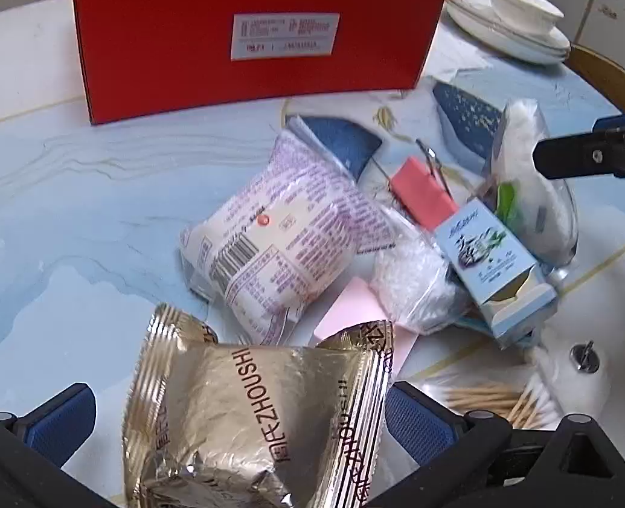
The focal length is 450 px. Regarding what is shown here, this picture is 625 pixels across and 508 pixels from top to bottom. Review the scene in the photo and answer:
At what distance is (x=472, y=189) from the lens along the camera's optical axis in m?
0.31

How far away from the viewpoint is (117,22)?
23.3 cm

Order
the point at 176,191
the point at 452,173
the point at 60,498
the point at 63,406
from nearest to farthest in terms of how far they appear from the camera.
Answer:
the point at 60,498
the point at 63,406
the point at 176,191
the point at 452,173

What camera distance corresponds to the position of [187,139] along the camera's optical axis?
0.944 ft

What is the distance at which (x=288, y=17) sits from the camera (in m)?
0.28

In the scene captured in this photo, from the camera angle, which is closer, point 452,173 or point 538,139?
point 538,139

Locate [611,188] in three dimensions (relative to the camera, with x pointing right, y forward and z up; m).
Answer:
(0.297, 0.371, 0.067)

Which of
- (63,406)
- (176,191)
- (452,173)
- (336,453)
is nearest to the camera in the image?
(63,406)

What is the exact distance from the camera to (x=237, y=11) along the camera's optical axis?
26.4 cm

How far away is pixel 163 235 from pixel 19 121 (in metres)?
0.17

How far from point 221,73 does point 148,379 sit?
0.773ft

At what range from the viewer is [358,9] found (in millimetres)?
301

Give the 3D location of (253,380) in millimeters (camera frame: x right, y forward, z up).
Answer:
(-18, 138, -40)

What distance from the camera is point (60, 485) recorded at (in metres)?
0.06

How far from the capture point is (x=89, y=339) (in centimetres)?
18.3

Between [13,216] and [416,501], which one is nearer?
[416,501]

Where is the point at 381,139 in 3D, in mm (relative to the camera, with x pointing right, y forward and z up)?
(52, 326, 84)

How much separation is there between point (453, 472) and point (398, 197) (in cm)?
22.4

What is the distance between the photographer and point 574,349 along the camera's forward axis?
0.20m

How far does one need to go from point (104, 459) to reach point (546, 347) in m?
0.21

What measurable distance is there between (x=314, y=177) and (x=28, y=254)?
0.507 ft

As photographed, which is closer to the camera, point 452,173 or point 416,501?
point 416,501

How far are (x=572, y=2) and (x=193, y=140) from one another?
2292mm
